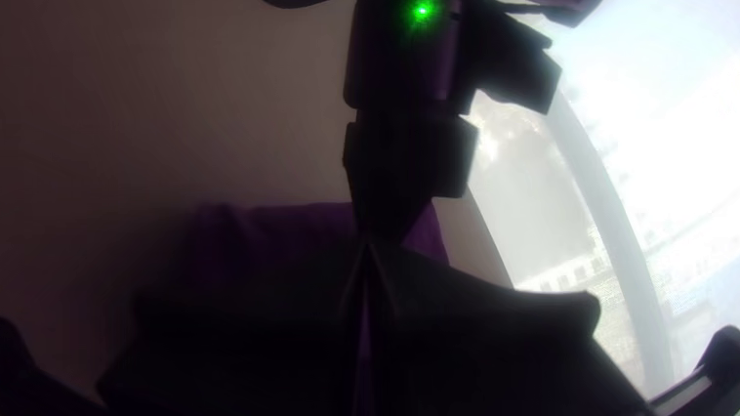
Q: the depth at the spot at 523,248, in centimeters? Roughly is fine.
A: 58 centimeters
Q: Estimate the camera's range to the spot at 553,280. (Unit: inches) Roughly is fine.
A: 21 inches
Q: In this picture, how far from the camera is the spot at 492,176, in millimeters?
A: 607 millimeters
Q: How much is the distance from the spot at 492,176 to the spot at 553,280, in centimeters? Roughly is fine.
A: 23 centimeters
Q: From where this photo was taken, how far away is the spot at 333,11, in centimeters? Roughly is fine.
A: 47 centimeters
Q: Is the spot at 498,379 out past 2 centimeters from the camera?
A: Yes
